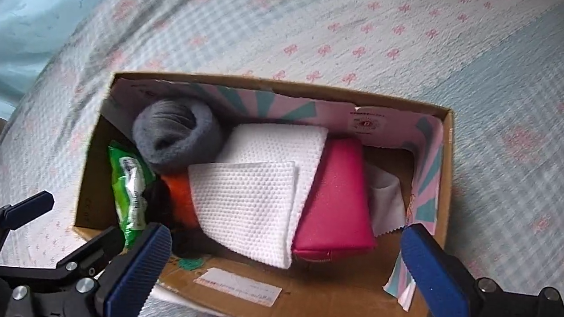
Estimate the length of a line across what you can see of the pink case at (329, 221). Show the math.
Actual size ≈ 8.0 cm
Opposite edges: (321, 158), (335, 258)
Size in pixels = √((335 − 321)² + (258 − 158)²) = 101 px
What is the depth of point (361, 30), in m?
0.301
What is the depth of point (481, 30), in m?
0.258
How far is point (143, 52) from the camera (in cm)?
38.8
